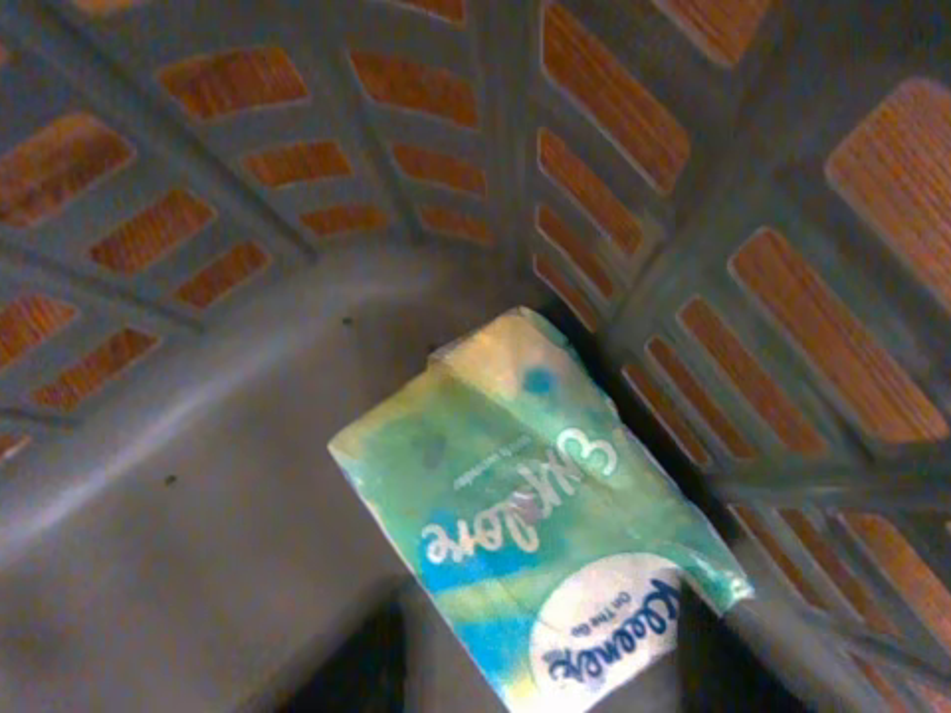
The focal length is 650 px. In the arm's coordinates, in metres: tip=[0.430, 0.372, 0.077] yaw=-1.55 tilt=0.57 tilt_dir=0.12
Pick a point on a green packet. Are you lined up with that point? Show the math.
Green packet: at (545, 531)
Where the gripper would land: (553, 546)
Offset right in the image ≈ -0.001 m
Offset up in the image ≈ 0.003 m
Image right, in the arm's axes = (cos(yaw), sin(yaw)) = (cos(-1.55), sin(-1.55)) = (0.021, -1.000)
Image up, in the arm's axes = (-sin(yaw), cos(yaw)) = (1.000, 0.021)
Move = offset right * image right + offset up * image up = -0.001 * (0.021, -1.000) + 0.003 * (1.000, 0.021) = (0.003, 0.001) m
Target = tip + move = (0.430, 0.372) + (0.003, 0.001) = (0.433, 0.373) m
Distance to move = sqrt(0.003^2 + 0.001^2) = 0.003 m
Lined up (within 0.02 m)? 0.003 < 0.02, so yes
